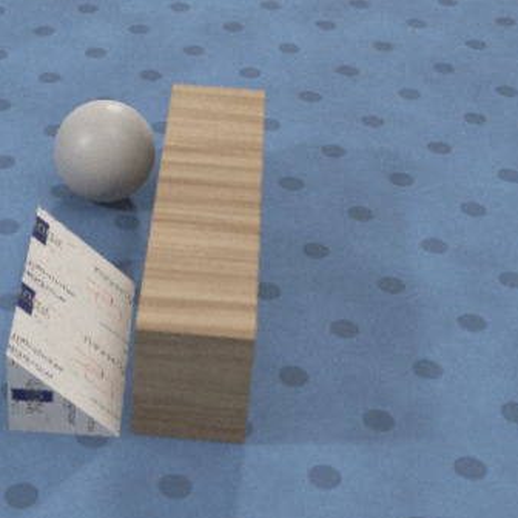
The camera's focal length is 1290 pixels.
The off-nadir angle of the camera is 54 degrees.
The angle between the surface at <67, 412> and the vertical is 0 degrees.
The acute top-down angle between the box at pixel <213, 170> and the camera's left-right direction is 89 degrees.
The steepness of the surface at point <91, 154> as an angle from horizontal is 64 degrees.
